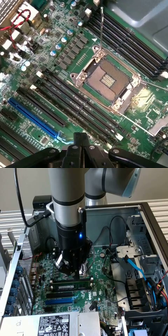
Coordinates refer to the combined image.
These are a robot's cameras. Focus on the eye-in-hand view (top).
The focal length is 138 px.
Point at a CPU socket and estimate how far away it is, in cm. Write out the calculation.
Location: (109, 78)
Opposite edges: (94, 70), (122, 92)
Size in pixels = sqrt((122 - 94)^2 + (92 - 70)^2) = 36 px
Actual size ≈ 5.7 cm
Distance from the camera = focal length * actual size / size in pixels = 138 * 5.7 / 36 = 21.9 cm
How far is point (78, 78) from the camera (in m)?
0.210
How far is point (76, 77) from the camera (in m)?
0.211
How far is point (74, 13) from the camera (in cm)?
21.5
